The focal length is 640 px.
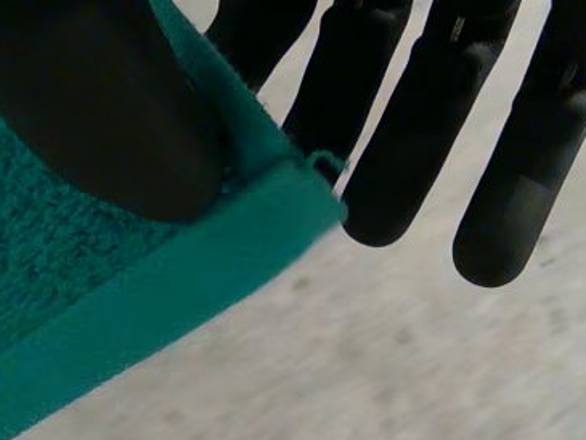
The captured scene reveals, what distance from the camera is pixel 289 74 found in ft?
1.954

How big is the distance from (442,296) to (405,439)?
144mm

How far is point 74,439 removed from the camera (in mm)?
498

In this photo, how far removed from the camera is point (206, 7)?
1.932 feet

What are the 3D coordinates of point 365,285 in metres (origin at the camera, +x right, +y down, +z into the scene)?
(0.069, 0.063, 0.604)

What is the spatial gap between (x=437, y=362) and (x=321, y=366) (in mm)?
122

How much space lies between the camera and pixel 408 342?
61.0 centimetres

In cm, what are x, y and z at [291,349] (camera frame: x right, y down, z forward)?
(-0.1, 11.9, 57.4)

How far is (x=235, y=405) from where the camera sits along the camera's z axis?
550 mm

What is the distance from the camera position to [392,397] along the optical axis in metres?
0.599

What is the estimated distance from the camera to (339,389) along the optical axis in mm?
583

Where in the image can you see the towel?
(28, 302)

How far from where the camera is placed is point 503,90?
670 mm
